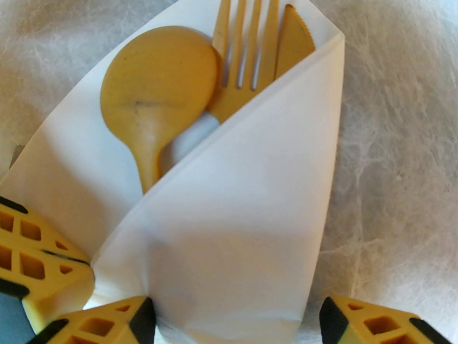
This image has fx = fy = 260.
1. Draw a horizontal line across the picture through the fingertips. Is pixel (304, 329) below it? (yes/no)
Yes.
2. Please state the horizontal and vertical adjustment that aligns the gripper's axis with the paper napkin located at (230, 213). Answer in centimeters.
Left 0.3 centimeters and up 3.6 centimeters.
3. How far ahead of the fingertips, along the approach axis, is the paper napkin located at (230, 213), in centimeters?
0.9 centimeters.
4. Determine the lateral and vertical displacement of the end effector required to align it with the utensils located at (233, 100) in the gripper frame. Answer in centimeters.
Left 0.2 centimeters and up 6.8 centimeters.
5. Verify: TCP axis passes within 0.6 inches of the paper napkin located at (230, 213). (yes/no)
No.
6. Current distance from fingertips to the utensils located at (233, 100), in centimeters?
7.3 centimeters.
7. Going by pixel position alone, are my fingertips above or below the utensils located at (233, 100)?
Below.
